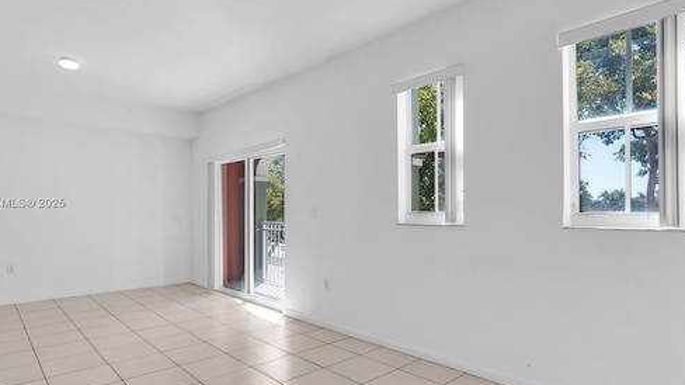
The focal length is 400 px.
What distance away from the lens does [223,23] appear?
335 centimetres

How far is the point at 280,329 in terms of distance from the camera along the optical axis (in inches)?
158

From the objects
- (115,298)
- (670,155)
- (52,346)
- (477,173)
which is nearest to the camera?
(670,155)

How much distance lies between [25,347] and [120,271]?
2.53 metres

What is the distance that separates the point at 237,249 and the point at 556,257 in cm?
446

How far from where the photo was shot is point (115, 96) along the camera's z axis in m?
5.35

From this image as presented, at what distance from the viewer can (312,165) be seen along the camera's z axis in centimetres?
427

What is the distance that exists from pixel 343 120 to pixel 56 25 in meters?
2.55

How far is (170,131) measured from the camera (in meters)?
6.15

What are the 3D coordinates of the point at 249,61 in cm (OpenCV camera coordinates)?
(-96, -135, 417)

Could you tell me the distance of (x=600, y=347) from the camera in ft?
7.62

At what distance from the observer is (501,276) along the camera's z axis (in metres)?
2.74

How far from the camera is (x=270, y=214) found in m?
5.55

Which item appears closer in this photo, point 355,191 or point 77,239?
point 355,191

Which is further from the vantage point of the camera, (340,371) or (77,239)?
(77,239)

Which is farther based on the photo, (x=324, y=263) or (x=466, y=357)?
(x=324, y=263)

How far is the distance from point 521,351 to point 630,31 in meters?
2.06

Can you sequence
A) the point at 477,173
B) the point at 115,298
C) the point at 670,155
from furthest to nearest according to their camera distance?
the point at 115,298
the point at 477,173
the point at 670,155

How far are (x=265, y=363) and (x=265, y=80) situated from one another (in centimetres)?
313

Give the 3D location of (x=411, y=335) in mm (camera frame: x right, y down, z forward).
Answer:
(566, 1168, 3274)

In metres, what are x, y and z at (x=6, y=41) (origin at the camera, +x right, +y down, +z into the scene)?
(-3.06, -1.37, 3.63)

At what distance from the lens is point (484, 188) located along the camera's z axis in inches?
112

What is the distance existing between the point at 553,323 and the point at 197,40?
11.9ft
